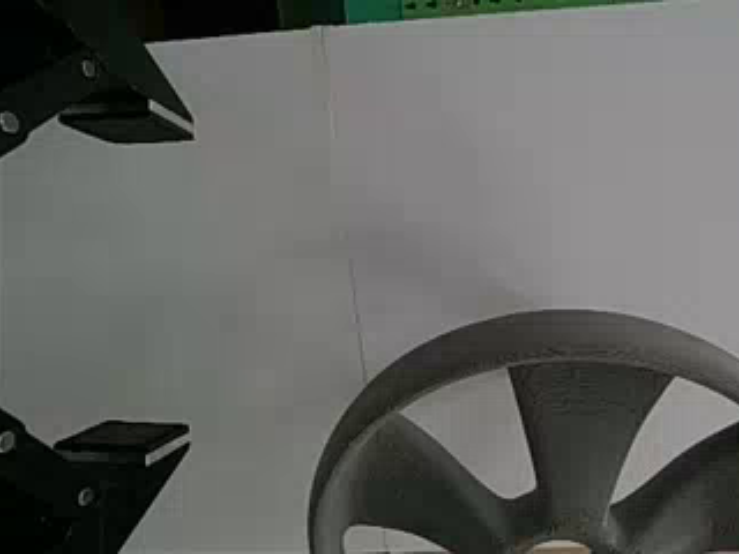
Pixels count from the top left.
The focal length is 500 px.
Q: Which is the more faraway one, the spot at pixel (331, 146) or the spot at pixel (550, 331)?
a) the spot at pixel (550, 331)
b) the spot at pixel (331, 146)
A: b
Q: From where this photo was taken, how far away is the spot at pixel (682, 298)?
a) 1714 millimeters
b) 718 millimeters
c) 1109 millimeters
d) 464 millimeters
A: d
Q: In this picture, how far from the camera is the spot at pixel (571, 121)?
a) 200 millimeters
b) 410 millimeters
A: b
